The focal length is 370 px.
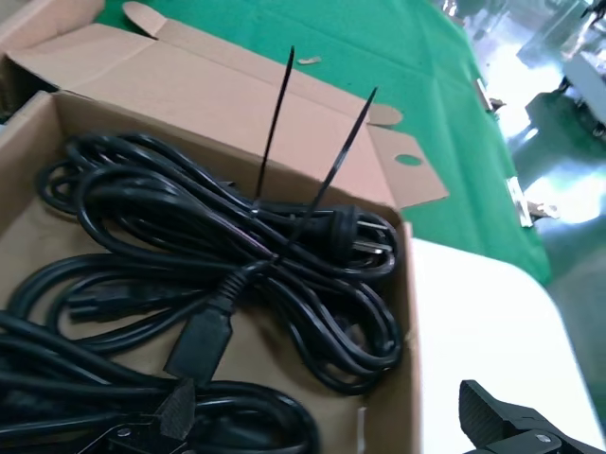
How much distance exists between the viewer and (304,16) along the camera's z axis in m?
0.503

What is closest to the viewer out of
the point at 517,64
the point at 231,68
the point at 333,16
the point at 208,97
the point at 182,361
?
the point at 182,361

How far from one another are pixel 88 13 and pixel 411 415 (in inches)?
15.86

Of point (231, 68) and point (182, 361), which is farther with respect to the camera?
point (231, 68)

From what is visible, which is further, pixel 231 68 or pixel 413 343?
pixel 231 68

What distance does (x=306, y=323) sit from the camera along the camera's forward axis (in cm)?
21.1

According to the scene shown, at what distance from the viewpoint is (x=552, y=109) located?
2.919 meters

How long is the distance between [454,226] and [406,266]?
0.168m

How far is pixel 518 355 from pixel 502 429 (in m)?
0.234

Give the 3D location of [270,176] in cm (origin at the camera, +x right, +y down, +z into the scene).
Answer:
(-2.4, -3.7, 25.7)

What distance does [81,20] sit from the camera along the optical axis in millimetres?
316

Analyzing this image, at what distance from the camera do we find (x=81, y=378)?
0.568 ft

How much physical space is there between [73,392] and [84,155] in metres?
0.128

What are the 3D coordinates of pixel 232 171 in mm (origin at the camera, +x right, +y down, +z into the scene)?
(-50, -40, 255)

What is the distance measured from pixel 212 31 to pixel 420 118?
0.884ft

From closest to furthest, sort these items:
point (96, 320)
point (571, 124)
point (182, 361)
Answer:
point (182, 361) → point (96, 320) → point (571, 124)

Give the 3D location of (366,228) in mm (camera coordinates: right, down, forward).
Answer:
(40, -1, 239)

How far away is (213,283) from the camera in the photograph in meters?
0.227

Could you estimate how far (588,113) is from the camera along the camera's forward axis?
9.375ft

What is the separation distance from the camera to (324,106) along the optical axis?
1.315 feet

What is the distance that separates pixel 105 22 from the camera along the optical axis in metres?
0.350

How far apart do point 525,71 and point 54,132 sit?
3.805 meters
